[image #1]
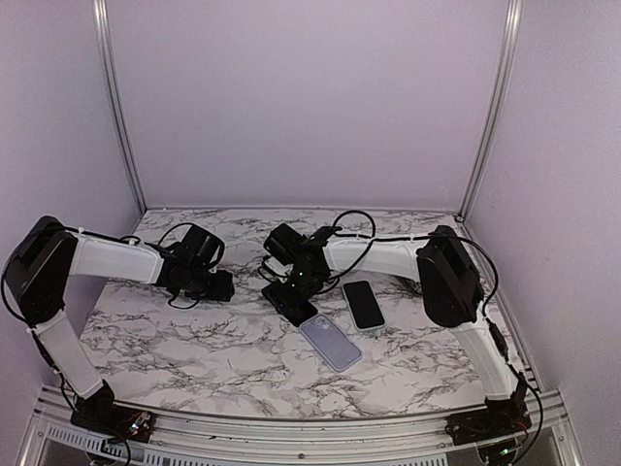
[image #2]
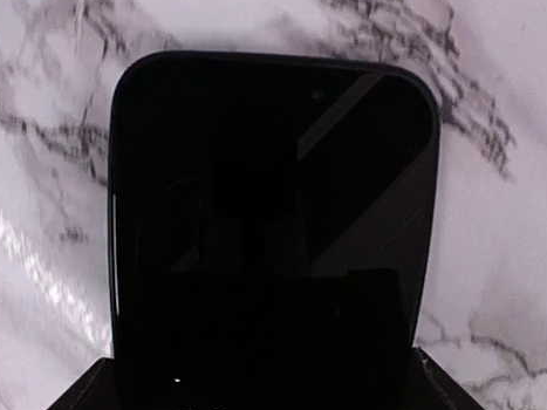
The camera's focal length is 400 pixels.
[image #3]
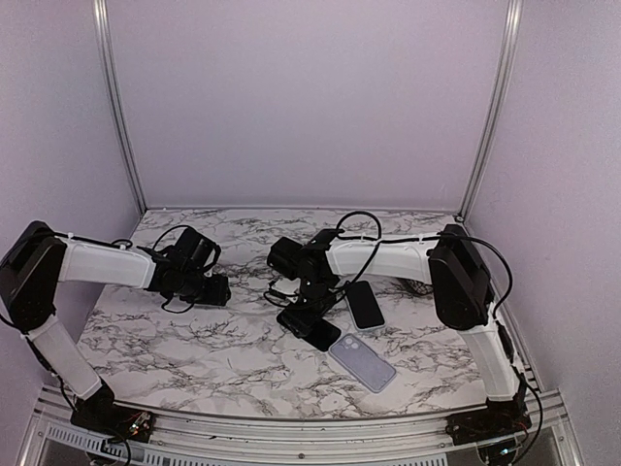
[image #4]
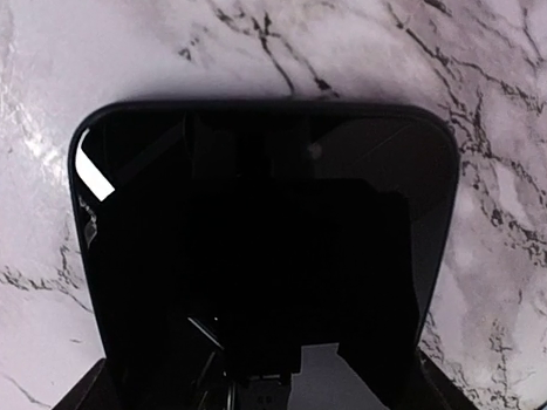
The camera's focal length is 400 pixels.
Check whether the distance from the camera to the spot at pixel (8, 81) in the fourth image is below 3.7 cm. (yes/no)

No

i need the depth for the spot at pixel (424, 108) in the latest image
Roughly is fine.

Depth: 8 cm.

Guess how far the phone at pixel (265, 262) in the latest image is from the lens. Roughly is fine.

Depth: 8 cm.

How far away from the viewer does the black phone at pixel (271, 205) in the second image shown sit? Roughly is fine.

It's roughly 9 cm from the lens.

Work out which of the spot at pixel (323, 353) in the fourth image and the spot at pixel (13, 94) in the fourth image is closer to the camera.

The spot at pixel (13, 94) in the fourth image sits closer.

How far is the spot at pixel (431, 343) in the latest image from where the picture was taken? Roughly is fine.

10 cm or so.

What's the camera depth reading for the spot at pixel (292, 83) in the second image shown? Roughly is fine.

Roughly 8 cm from the viewpoint.

